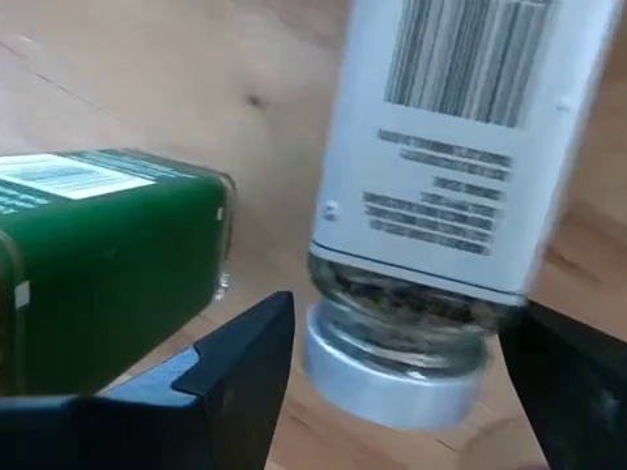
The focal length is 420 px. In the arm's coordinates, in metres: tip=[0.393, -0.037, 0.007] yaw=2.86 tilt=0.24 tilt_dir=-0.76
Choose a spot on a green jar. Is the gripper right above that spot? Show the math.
Green jar: at (63, 268)
Spot straight below the gripper: (396, 305)
Gap right in the picture ~ -0.051 m
Gap up in the picture ~ 0.022 m
Picture right, in the arm's axes = (cos(yaw), sin(yaw)) = (cos(2.86), sin(2.86)) = (-0.961, 0.278)
Picture up, in the arm's axes = (-sin(yaw), cos(yaw)) = (-0.278, -0.961)
Move = gap right * picture right + gap up * picture up = -0.051 * (-0.961, 0.278) + 0.022 * (-0.278, -0.961) = (0.043, -0.035) m
Goal = tip + move = (0.393, -0.037) + (0.043, -0.035) = (0.436, -0.072) m
Length of the move = sqrt(0.043**2 + (-0.035)**2) = 0.055 m
Lined up (within 0.02 m)? 0.055 >= 0.02, so no
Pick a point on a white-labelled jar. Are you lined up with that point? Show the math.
White-labelled jar: at (455, 170)
Spot straight below the gripper: (396, 305)
Gap right in the picture ~ 0.012 m
Gap up in the picture ~ 0.038 m
Picture right, in the arm's axes = (cos(yaw), sin(yaw)) = (cos(2.86), sin(2.86)) = (-0.961, 0.278)
Picture up, in the arm's axes = (-sin(yaw), cos(yaw)) = (-0.278, -0.961)
Move = gap right * picture right + gap up * picture up = 0.012 * (-0.961, 0.278) + 0.038 * (-0.278, -0.961) = (-0.022, -0.033) m
Goal = tip + move = (0.393, -0.037) + (-0.022, -0.033) = (0.371, -0.070) m
Length of the move = sqrt((-0.022)**2 + (-0.033)**2) = 0.040 m
Lined up (within 0.02 m)? 0.040 >= 0.02, so no
